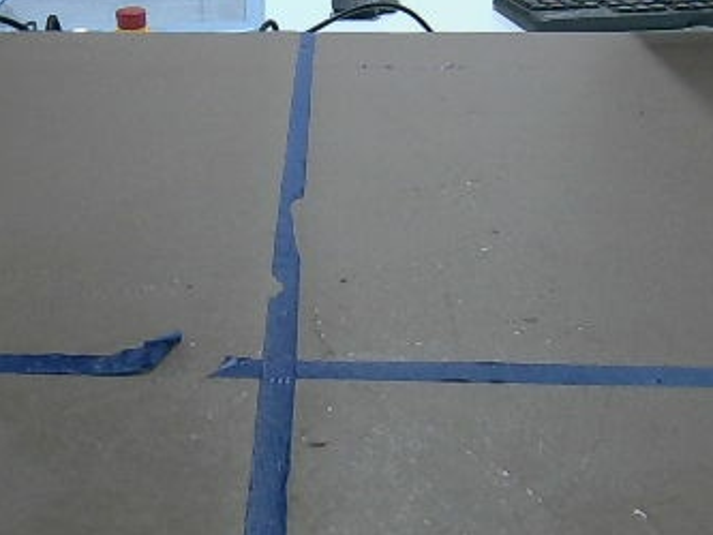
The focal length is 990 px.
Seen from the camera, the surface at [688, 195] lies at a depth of 43.5 cm.
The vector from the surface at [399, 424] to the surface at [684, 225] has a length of 18.3 cm.
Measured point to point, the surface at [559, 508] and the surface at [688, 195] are 22.1 cm apart.
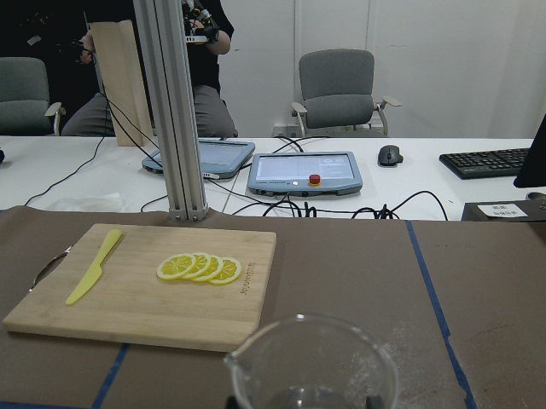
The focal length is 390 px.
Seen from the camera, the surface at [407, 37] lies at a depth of 230.7 cm.
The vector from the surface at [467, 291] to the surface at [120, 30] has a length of 116.5 cm.
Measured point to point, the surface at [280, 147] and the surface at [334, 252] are 69.0 cm apart.
